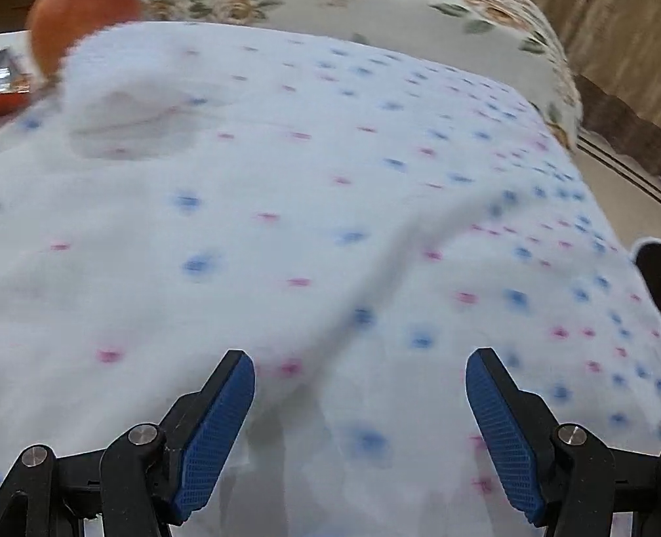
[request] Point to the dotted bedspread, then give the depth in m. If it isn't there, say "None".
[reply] x=278, y=241, 0.177 m
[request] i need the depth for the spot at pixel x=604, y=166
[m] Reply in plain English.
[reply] The scene depth at the spot at pixel x=604, y=166 is 1.468 m.
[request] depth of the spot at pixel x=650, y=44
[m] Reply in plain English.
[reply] The camera's distance to the spot at pixel x=650, y=44 comes out to 1.226 m.
